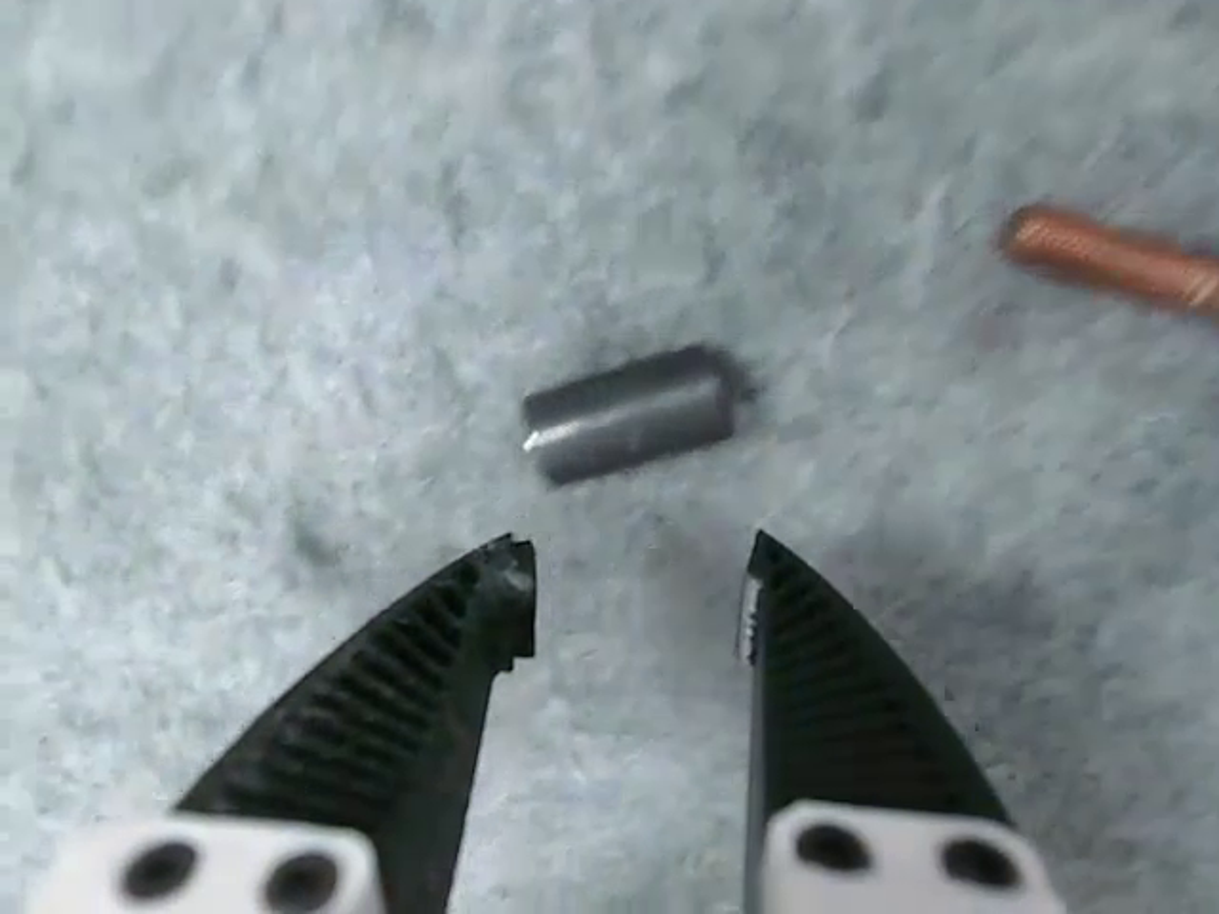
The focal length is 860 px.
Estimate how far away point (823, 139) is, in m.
0.136
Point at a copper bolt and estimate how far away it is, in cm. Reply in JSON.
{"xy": [1115, 258], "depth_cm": 13.8}
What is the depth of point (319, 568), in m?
0.175
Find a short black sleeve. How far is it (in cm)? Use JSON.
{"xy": [629, 412], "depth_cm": 15.6}
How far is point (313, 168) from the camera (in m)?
0.144
